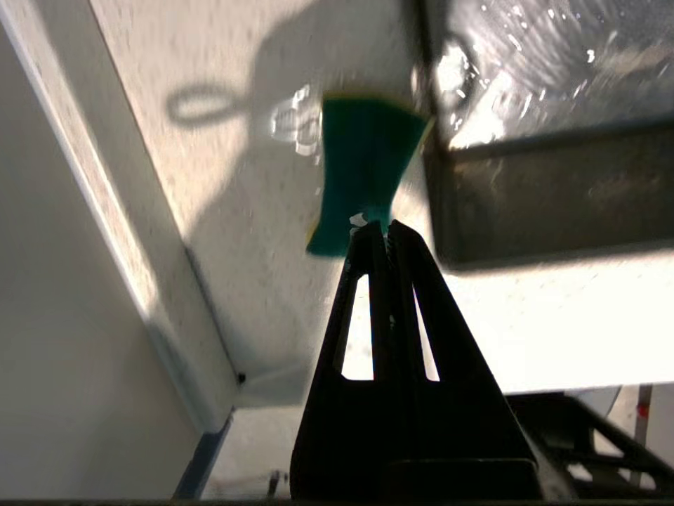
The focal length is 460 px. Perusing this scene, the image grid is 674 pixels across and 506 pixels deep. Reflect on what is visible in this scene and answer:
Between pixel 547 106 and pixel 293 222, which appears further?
pixel 547 106

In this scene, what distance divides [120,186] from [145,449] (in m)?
0.151

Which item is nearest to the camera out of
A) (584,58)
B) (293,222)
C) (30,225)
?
(30,225)

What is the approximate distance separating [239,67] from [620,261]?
244 mm

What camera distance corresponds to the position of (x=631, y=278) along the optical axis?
10.58 inches

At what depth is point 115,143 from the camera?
0.831ft

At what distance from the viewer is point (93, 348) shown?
0.776ft

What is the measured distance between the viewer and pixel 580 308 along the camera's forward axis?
0.923 feet

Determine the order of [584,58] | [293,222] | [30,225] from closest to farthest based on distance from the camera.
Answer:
[30,225] < [293,222] < [584,58]

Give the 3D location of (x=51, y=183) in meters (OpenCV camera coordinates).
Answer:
(-0.138, -0.033, 0.223)

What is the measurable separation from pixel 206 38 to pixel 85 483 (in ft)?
0.763

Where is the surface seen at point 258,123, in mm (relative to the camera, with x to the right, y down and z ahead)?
(-45, -74, 263)

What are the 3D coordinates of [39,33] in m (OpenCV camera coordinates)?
(-0.141, -0.104, 0.219)

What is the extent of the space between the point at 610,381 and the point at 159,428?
0.969ft

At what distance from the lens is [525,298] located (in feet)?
0.927

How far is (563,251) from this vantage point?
278 mm

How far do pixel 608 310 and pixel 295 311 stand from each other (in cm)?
20.1

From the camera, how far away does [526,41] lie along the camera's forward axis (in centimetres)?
40.5

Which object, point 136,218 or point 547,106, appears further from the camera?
point 547,106

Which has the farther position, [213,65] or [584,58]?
[584,58]

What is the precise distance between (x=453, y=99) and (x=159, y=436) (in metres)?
0.370

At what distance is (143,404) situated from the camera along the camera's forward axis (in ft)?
0.878

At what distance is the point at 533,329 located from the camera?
29.3cm
